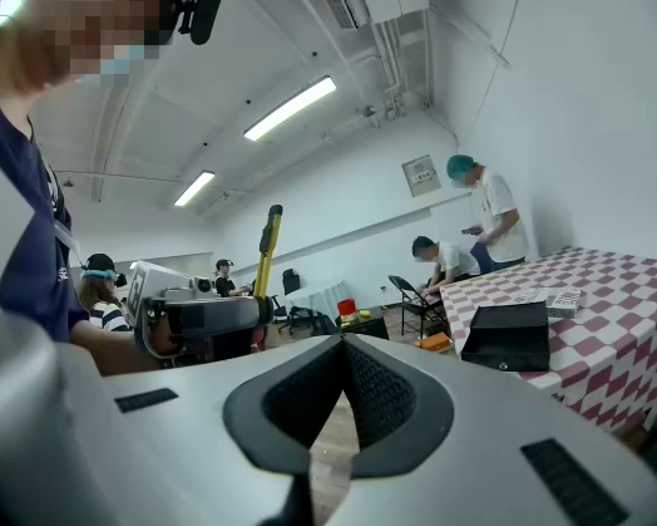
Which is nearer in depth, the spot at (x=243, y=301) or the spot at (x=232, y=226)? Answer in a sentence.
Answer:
Of the spot at (x=243, y=301) and the spot at (x=232, y=226), the one in front from the camera's view is the spot at (x=243, y=301).
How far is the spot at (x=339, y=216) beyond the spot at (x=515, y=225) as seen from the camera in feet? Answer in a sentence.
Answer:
The additional distance from the camera to the spot at (x=339, y=216), beyond the spot at (x=515, y=225), is 7.5 feet.
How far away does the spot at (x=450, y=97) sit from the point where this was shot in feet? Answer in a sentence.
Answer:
In this image, the depth of the spot at (x=450, y=97) is roughly 5.1 feet.
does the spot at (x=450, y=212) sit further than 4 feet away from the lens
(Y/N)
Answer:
Y
